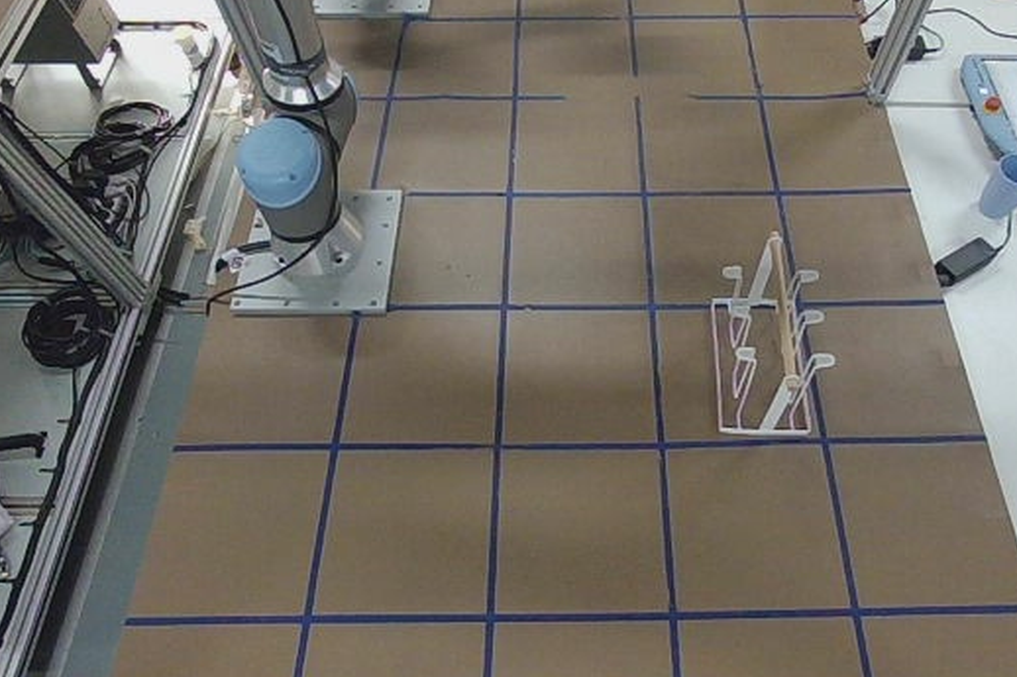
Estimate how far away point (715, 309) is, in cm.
117.4
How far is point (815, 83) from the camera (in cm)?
144.4
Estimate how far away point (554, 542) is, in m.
0.99
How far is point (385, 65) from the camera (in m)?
1.47
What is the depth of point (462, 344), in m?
1.15
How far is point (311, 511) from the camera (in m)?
1.02
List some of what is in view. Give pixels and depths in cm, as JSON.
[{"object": "coiled black cables", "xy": [67, 326], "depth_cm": 199.2}, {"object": "blue cup on desk", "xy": [1014, 177], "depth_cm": 130.7}, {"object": "black power adapter", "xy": [978, 254], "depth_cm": 130.3}, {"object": "aluminium frame post", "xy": [908, 32], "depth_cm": 126.4}, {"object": "white wire cup rack", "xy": [762, 375], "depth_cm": 111.7}]
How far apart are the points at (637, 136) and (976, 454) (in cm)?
79.0
